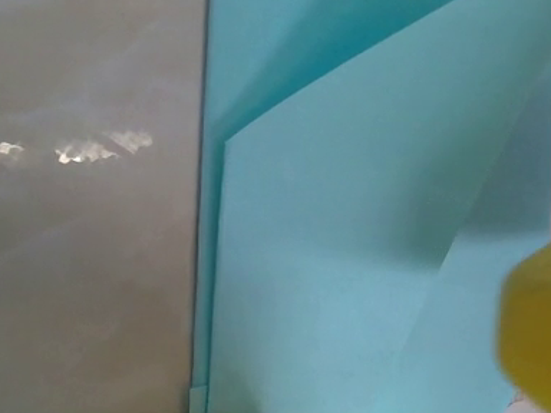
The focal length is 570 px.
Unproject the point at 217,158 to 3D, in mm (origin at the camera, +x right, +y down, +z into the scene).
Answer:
(-8, -7, 82)

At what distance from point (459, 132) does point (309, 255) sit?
0.044m

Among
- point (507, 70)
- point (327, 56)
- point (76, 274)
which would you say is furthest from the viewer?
point (507, 70)

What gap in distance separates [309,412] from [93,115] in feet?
0.197

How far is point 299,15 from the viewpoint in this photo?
0.088m

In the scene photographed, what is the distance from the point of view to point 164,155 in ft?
0.255

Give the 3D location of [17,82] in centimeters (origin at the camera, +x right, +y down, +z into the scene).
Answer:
(-3.0, -1.4, 6.6)

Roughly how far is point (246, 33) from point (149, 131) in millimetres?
21

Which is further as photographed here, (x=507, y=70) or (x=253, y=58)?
(x=507, y=70)

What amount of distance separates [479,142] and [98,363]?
0.087 meters

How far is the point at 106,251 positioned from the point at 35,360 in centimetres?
1.6

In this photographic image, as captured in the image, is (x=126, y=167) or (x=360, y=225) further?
(x=360, y=225)

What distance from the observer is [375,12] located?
0.098 meters

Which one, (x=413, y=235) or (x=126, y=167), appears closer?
(x=126, y=167)

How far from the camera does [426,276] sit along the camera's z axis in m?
0.113

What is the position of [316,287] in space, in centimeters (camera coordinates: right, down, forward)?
(0.7, 1.4, 9.5)

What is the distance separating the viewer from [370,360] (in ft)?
0.340

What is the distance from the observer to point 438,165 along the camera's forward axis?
112 millimetres

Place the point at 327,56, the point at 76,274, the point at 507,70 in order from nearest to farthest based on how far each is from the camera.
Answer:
1. the point at 76,274
2. the point at 327,56
3. the point at 507,70

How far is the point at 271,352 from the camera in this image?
9.0cm

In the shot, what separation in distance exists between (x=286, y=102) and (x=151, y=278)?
1.32 inches

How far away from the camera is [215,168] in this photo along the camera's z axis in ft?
0.270

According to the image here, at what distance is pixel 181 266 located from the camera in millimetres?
81
